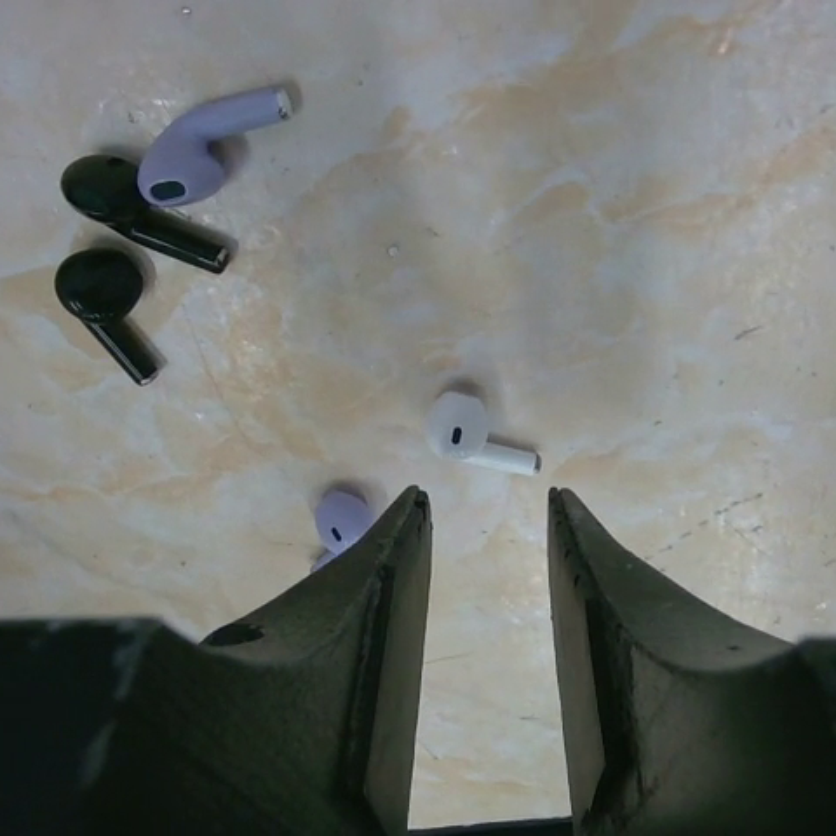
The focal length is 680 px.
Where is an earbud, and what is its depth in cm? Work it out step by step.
Position in the image: (182, 173)
Edges: (149, 202), (259, 89)
Apparent span = sqrt((259 - 149)^2 + (202 - 89)^2) = 158 px
True span: about 3.0 cm
Depth = focal length * true span / apparent span = 680 * 3.0 / 158 = 12.9 cm
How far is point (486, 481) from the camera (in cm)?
18.3
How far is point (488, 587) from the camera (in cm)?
20.5
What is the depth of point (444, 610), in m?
0.210
